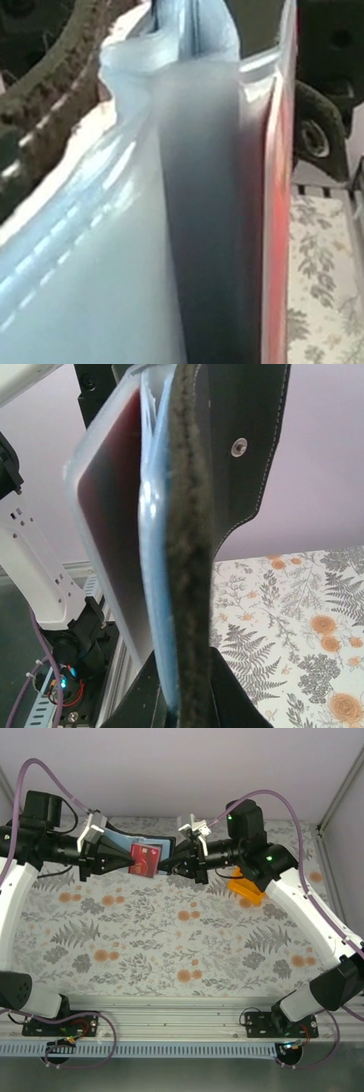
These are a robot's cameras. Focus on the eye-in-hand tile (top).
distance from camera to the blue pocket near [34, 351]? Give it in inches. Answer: 2.6 inches
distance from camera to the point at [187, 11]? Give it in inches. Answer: 3.9 inches
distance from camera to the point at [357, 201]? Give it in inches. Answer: 33.3 inches
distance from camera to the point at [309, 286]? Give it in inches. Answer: 28.5 inches
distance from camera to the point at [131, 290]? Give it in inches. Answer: 3.1 inches
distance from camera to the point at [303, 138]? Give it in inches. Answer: 7.8 inches
